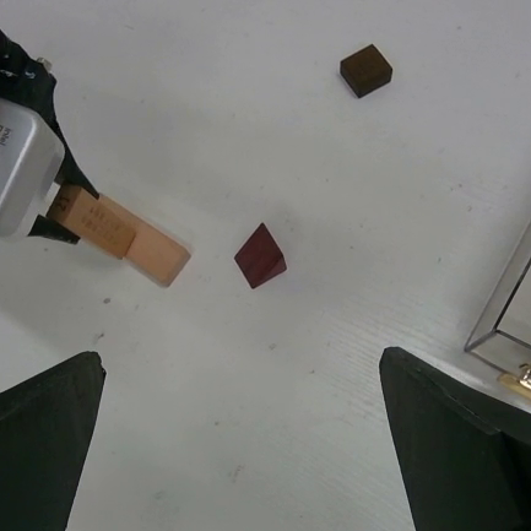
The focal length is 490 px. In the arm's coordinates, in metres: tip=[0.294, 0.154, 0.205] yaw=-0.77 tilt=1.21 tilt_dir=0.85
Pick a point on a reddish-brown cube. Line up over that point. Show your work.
Reddish-brown cube: pixel (259, 258)
Going straight down, the gripper lands at: (290, 415)
Error right in the picture: about -0.016 m
Error up in the picture: about 0.106 m
Picture right, in the arm's axes = (cos(yaw), sin(yaw)) = (cos(-0.77), sin(-0.77)) = (0.718, -0.696)
Picture up, in the arm's axes = (-sin(yaw), cos(yaw)) = (0.696, 0.718)
Move = error right * picture right + error up * picture up = -0.016 * (0.718, -0.696) + 0.106 * (0.696, 0.718) = (0.062, 0.087) m
New position = tip + move = (0.294, 0.154) + (0.062, 0.087) = (0.356, 0.241) m
Distance to move = sqrt(0.062^2 + 0.087^2) = 0.107 m
Lined up before moving (within 0.02 m)? 0.107 >= 0.02, so no
